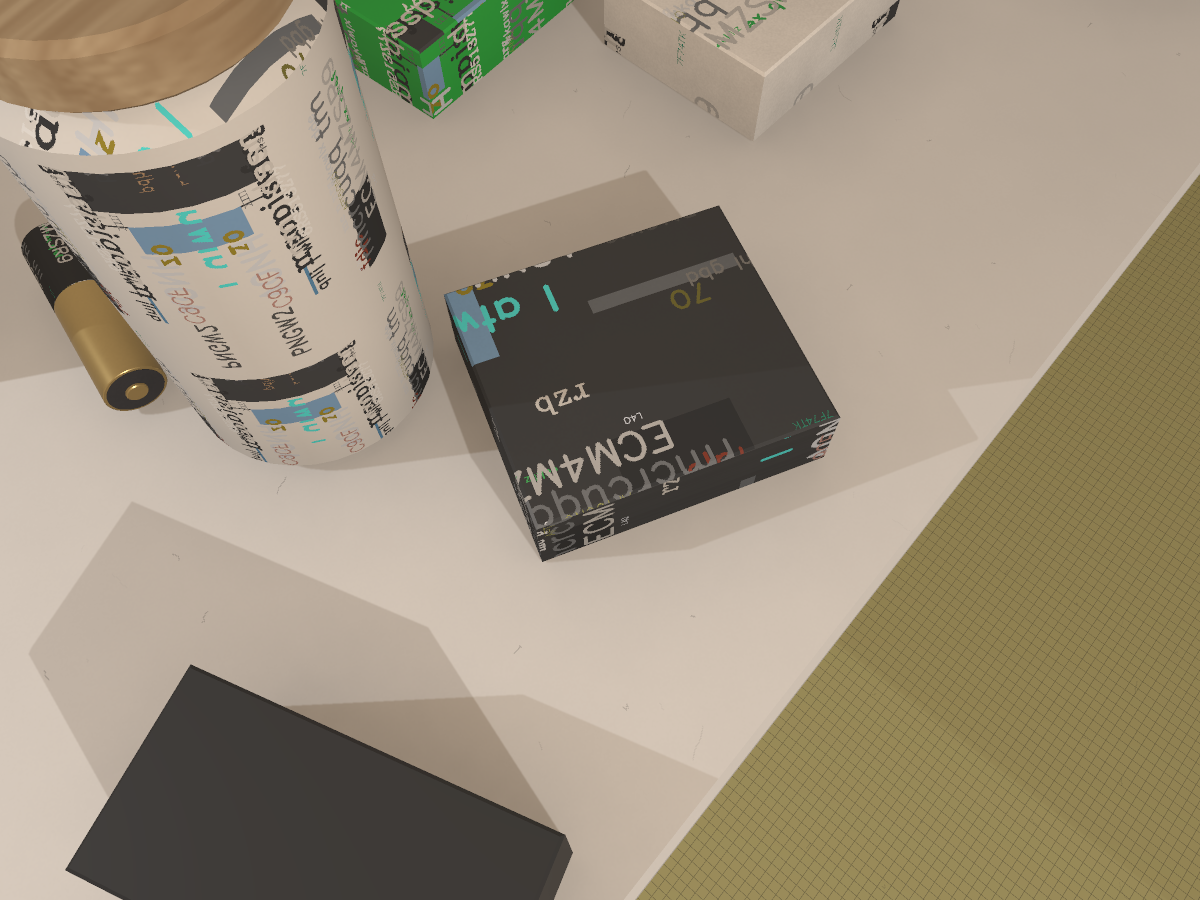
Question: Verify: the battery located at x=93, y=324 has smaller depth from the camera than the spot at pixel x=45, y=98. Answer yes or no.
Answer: no

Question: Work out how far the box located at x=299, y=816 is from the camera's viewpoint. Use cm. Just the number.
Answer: 20.3

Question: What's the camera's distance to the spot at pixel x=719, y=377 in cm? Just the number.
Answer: 27.1

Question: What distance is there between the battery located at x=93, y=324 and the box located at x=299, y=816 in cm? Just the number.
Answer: 16.5

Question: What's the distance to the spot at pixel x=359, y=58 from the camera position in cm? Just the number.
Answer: 35.0

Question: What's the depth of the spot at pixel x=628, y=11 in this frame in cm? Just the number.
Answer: 34.0

